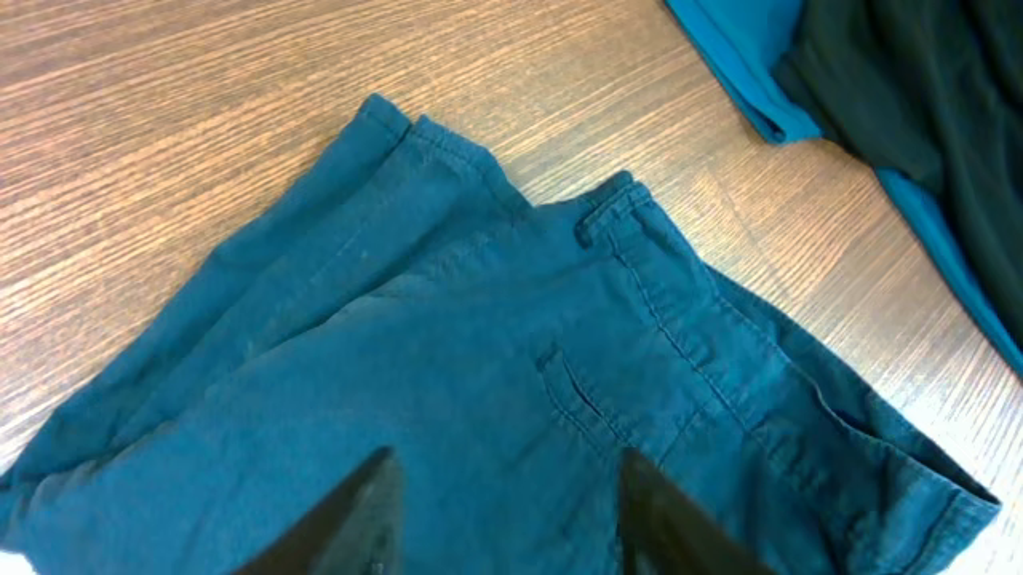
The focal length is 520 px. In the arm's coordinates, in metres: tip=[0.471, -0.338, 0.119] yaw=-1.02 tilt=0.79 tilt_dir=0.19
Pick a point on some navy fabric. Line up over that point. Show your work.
Navy fabric: at (502, 336)
Where the gripper would land: (414, 452)
Gap right in the picture ≈ 0.034 m
Gap up in the picture ≈ 0.045 m
Picture right, in the arm's axes = (cos(yaw), sin(yaw)) = (cos(-1.02), sin(-1.02)) = (0.523, -0.852)
Picture up, in the arm's axes = (-sin(yaw), cos(yaw)) = (0.852, 0.523)
Move = gap right · picture right + gap up · picture up = 0.034 · (0.523, -0.852) + 0.045 · (0.852, 0.523) = (0.056, -0.005) m
Target = tip + move = (0.471, -0.338) + (0.056, -0.005) = (0.527, -0.343) m
Distance to move = √(0.056² + (-0.005)²) = 0.056 m
Already lined up (within 0.02 m)? 0.056 ≥ 0.02, so no
